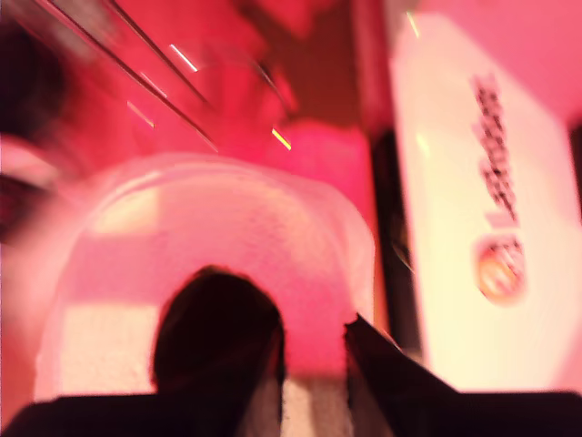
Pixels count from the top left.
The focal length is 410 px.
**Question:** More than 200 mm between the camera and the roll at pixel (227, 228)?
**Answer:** Nope.

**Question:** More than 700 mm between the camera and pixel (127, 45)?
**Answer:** Nope.

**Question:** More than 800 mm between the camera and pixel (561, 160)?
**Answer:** Nope.

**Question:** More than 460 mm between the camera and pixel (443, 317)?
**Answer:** Nope.

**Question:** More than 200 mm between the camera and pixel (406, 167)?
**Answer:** Yep.

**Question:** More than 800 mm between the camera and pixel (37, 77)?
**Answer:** Nope.

